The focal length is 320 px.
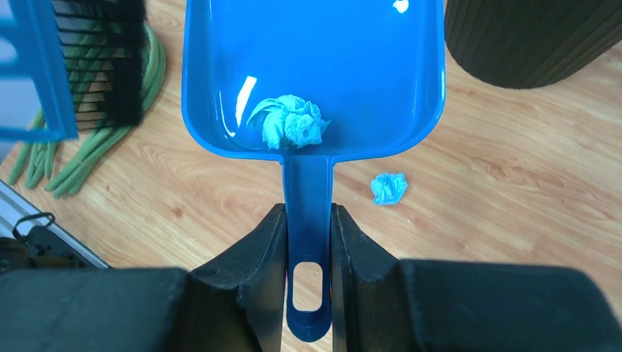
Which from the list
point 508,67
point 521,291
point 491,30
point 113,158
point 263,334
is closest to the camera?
point 521,291

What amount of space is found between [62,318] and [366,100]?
0.453 feet

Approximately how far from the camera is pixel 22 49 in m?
0.119

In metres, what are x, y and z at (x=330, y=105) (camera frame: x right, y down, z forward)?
(0.011, -0.033, 0.150)

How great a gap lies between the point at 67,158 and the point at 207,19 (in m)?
0.497

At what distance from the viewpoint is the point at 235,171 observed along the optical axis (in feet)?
1.459

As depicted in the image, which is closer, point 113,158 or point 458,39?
point 458,39

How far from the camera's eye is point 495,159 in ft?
1.246

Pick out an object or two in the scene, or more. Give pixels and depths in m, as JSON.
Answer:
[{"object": "crumpled scrap", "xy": [294, 123], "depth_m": 0.139}]

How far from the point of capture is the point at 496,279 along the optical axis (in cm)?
3.3

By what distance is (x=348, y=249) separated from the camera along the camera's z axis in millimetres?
92

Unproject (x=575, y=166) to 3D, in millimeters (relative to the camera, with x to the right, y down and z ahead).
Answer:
(310, -9, 360)

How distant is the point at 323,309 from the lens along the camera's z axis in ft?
0.433

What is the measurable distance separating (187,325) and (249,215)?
395mm

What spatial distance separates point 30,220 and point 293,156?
1.830 feet

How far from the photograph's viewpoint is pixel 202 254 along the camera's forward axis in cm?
42.5

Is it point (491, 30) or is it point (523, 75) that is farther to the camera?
point (523, 75)

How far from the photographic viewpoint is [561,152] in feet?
1.204
